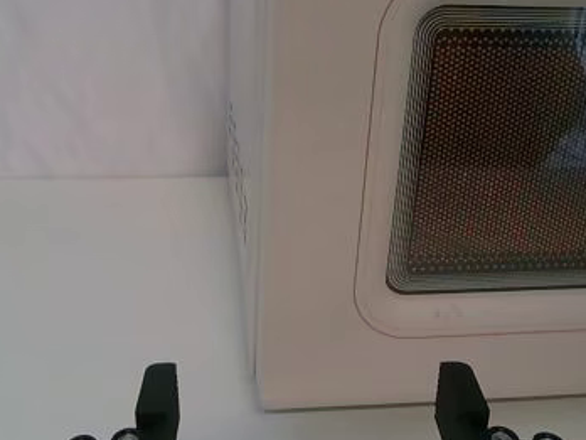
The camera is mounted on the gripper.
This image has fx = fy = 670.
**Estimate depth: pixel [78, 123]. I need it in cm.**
54.7 cm

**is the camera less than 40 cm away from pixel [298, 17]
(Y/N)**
Y

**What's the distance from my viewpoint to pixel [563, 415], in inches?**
13.0 in

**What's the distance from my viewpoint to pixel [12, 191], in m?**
0.540 m

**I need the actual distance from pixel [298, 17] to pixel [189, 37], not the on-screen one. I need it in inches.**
12.5 in

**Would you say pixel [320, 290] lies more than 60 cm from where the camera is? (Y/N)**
N

